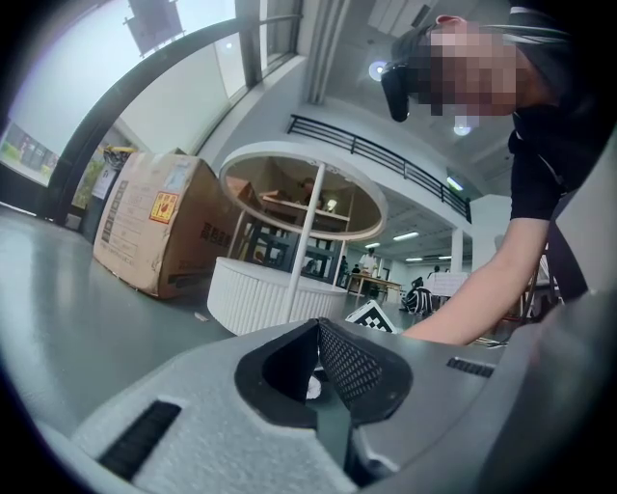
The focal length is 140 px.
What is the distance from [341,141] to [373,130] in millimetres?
1280

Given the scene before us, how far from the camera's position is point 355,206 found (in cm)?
40.9

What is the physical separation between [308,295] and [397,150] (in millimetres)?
4843

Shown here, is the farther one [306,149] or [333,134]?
[333,134]

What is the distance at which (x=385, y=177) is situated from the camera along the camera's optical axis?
286.8 centimetres

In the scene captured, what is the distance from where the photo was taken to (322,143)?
299.5cm

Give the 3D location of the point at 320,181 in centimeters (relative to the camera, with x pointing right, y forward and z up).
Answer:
(1.5, 24.8, 11.7)

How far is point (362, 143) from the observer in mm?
3159

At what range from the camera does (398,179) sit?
291.7 cm

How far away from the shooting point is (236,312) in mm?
289

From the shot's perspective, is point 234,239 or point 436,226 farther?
point 436,226

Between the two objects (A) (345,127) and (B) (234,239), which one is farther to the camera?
(A) (345,127)

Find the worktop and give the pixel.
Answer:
[379, 282]

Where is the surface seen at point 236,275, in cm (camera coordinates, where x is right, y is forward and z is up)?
(-16.8, 30.0, -6.4)

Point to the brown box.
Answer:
(154, 227)

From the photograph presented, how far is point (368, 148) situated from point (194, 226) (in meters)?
4.089

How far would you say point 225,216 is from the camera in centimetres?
67.1

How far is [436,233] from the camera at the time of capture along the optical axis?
4.291 m

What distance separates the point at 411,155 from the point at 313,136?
2930 mm
